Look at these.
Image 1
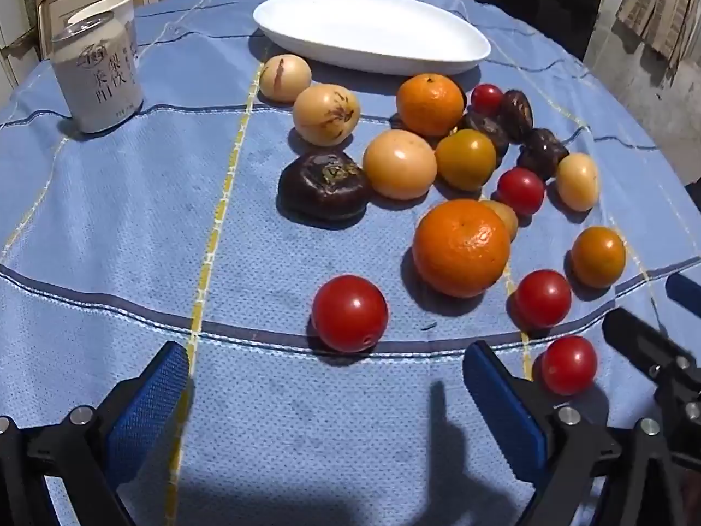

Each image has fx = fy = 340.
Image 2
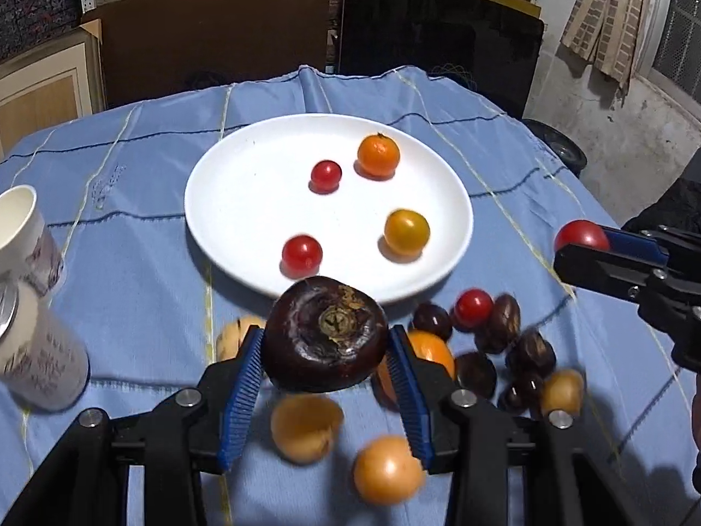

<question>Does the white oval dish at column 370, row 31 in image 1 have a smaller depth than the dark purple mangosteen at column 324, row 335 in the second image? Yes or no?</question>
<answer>no</answer>
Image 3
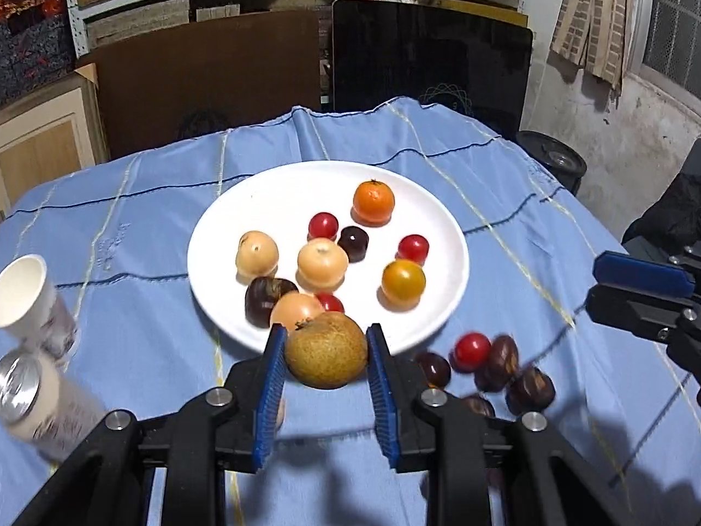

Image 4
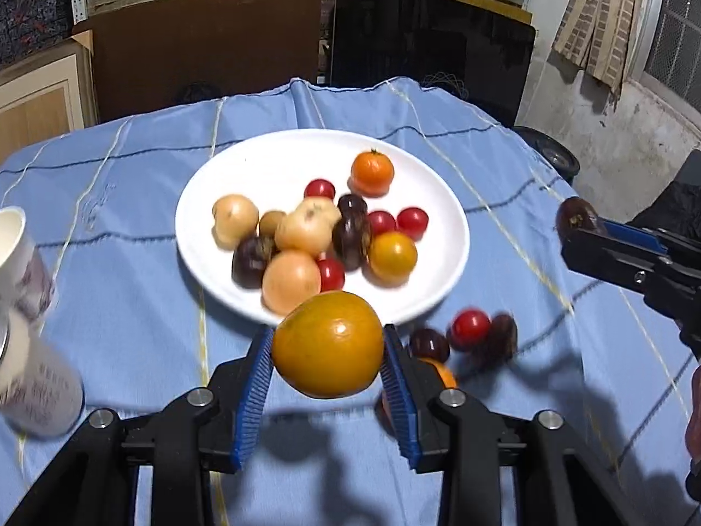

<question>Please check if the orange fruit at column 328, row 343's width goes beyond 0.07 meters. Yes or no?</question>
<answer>no</answer>
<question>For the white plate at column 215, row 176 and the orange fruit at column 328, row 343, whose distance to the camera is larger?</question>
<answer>white plate</answer>
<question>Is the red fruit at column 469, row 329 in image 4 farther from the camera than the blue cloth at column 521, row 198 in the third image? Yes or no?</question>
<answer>no</answer>
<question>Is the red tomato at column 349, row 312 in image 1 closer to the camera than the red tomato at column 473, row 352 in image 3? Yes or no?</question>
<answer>yes</answer>
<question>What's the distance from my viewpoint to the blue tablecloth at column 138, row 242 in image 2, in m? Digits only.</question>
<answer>0.269</answer>
